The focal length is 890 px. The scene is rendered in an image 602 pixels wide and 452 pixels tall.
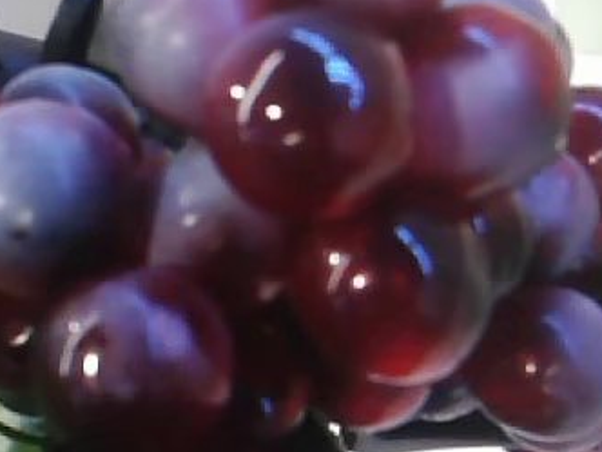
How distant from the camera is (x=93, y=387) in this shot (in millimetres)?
87

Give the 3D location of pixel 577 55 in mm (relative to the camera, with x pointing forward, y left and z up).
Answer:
(524, -154, 96)

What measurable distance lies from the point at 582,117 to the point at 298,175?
0.057m

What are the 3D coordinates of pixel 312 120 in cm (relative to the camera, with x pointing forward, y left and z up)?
(8.9, -0.1, 1.0)

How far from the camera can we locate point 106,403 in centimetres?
8.6

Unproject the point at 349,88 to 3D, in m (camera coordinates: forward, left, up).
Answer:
(0.090, -0.005, 0.014)

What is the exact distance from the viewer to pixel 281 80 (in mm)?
89

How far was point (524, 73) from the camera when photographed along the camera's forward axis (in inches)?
3.85

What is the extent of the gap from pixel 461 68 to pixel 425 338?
0.029 metres

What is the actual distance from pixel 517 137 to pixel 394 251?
0.018 m

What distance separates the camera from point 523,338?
11.7 centimetres

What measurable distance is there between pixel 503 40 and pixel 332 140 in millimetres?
23

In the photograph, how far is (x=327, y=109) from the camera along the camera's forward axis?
8.9 centimetres

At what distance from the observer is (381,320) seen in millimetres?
94

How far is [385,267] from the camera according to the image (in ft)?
0.308

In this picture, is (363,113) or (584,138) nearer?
(363,113)

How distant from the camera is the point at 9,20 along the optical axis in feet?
3.060

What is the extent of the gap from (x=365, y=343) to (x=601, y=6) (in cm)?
47.5

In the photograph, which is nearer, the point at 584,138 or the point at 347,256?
the point at 347,256
